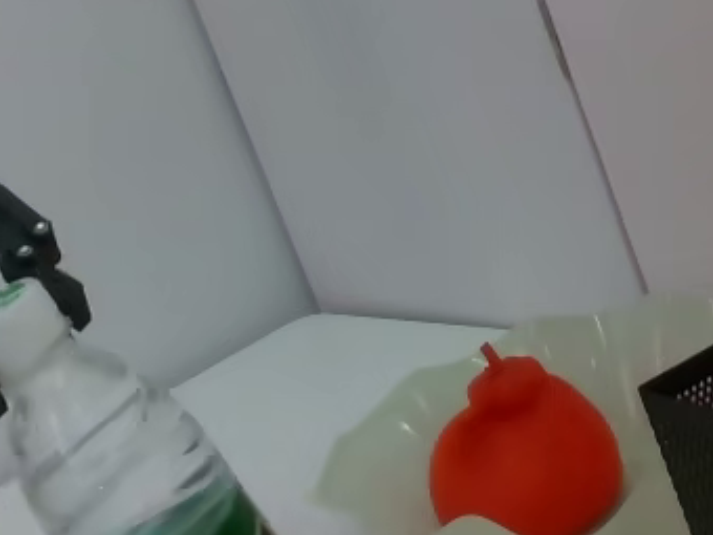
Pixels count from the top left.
The camera's distance to the point at 240,99 is greater than its distance to the point at 447,70 by 9.6 inches.
In camera coordinates, the point at 600,523 has a depth of 22.2 inches.
The estimated depth of the point at 493,443 from the camera is 22.2 inches.
The front-to-back separation from the point at 382,506 back to the point at 382,229 is 13.6 inches.
